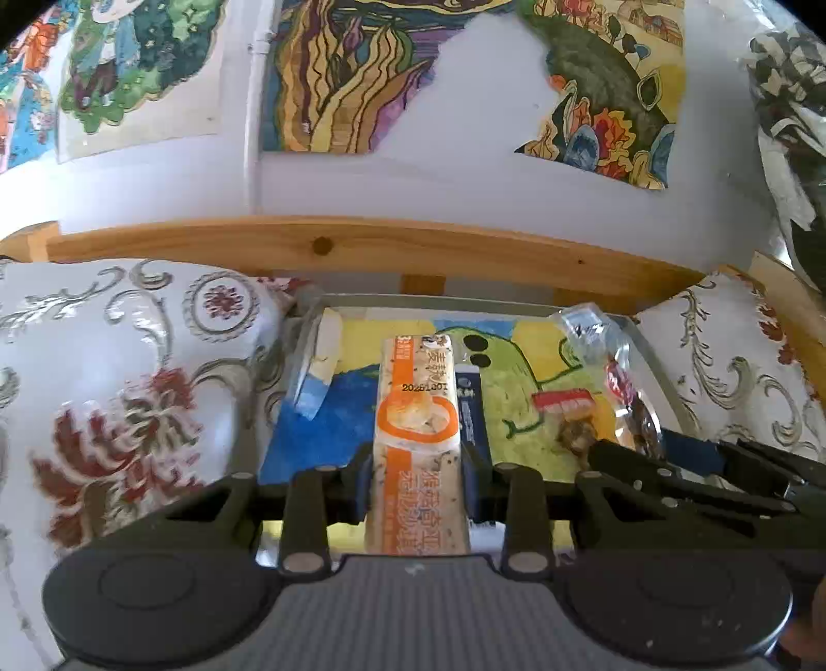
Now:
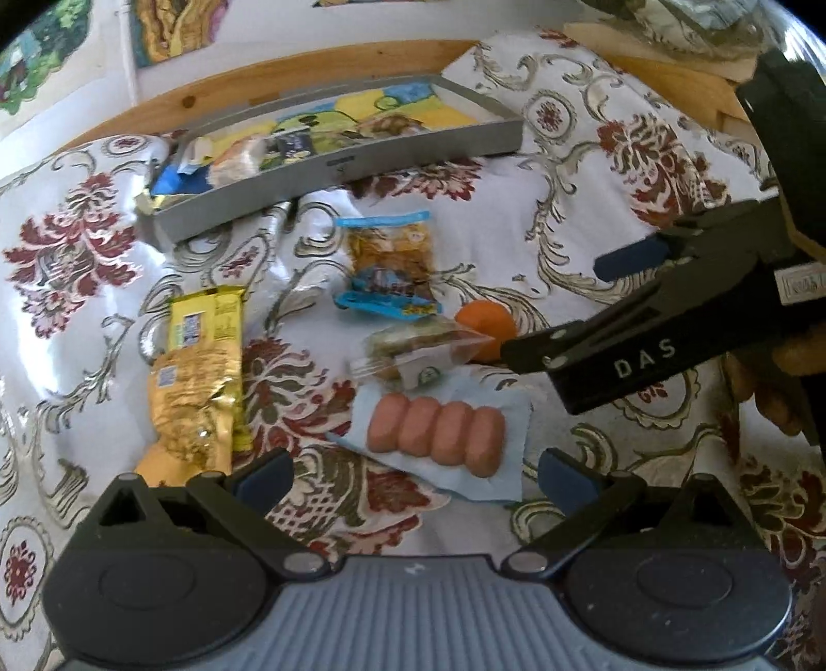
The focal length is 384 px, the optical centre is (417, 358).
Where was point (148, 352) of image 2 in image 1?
out of view
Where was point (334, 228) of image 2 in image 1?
hidden
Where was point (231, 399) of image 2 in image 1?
out of view
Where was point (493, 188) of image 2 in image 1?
hidden
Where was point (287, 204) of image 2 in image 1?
hidden
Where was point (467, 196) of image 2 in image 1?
hidden
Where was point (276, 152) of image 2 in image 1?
hidden
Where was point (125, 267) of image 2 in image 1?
hidden
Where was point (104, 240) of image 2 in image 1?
hidden
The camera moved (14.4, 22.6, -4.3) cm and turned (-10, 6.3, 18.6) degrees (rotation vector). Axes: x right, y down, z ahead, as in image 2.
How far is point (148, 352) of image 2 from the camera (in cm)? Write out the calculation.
Same point in image 1: out of view, so can't triangulate
Depth ≈ 21.0 cm
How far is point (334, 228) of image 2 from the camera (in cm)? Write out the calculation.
Same point in image 1: hidden, so can't triangulate
Depth ≈ 26.7 cm
